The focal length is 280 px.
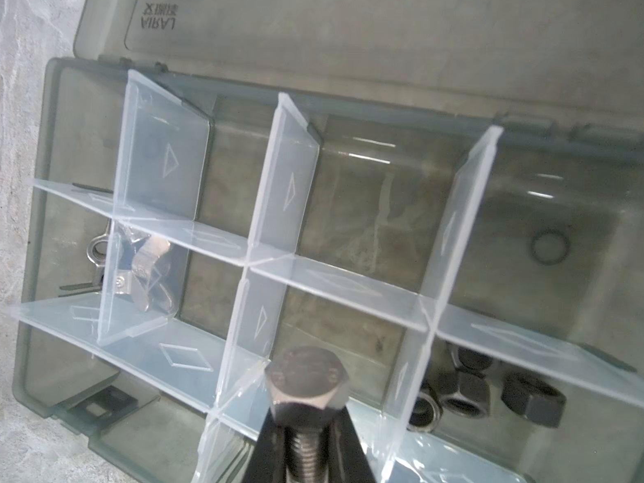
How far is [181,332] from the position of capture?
0.169 m

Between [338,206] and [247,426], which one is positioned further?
[338,206]

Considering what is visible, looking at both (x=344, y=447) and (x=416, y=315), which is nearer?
(x=344, y=447)

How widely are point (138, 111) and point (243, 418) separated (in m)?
0.141

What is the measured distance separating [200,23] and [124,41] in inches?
2.50

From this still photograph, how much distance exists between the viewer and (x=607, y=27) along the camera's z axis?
0.129m

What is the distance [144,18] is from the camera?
0.623 feet

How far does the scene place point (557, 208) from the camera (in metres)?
0.132

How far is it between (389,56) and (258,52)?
78mm

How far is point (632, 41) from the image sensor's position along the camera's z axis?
0.416 feet

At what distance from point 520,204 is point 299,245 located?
0.112 m

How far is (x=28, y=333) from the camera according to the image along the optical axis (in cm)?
16.2

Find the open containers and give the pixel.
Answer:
(334, 283)

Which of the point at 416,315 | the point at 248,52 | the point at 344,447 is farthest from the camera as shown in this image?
the point at 248,52

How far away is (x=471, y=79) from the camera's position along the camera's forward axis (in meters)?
0.141

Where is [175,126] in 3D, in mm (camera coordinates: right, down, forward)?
(-80, -58, 151)

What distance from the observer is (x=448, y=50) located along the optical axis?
0.143 m

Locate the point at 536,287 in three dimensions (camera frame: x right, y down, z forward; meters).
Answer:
(0.101, 0.021, 0.134)
